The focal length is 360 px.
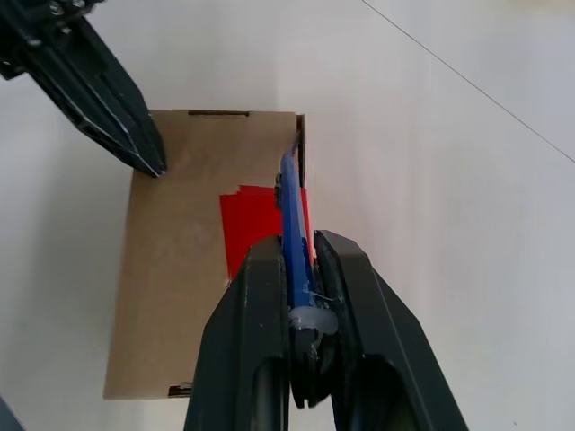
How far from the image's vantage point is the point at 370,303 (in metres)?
0.065

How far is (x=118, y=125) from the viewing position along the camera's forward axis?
0.147 metres

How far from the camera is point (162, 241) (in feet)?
0.523

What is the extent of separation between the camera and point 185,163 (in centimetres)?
17.4

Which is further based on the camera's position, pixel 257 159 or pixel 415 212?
pixel 415 212

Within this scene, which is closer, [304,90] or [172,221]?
[172,221]

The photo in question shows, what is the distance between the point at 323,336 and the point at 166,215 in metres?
0.119

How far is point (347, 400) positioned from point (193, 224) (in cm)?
11.8

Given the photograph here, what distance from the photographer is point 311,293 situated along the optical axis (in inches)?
2.81

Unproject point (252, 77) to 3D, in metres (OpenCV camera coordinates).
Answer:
(-0.023, -0.108, 0.279)

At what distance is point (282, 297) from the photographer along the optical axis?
0.067 m

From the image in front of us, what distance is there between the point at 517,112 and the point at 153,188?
0.277m

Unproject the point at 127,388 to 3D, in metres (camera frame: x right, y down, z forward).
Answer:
(-0.059, 0.066, 0.134)

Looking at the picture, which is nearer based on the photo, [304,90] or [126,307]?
[126,307]

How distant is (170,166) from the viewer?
0.567 ft

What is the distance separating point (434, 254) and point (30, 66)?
234mm

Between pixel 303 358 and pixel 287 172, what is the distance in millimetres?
71

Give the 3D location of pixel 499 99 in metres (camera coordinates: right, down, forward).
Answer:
(0.173, -0.092, 0.279)

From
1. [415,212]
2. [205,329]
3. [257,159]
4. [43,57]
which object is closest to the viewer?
[205,329]

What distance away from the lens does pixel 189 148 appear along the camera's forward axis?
0.581 ft

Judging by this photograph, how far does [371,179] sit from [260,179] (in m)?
0.105

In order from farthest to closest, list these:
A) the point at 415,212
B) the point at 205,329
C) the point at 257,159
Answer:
the point at 415,212 → the point at 257,159 → the point at 205,329

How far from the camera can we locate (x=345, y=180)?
0.813 feet
